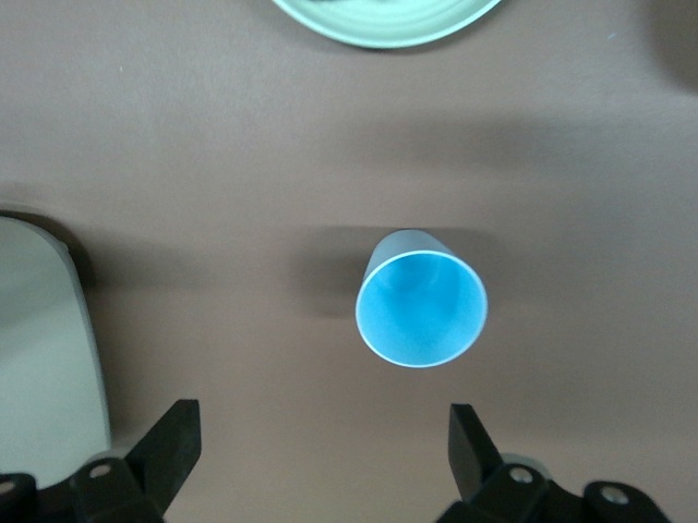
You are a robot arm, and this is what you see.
Depth of the blue cup from the viewer in centimeters? A rough figure will do.
Answer: 32 cm
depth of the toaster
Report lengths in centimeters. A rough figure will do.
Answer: I can't find the toaster in this picture.
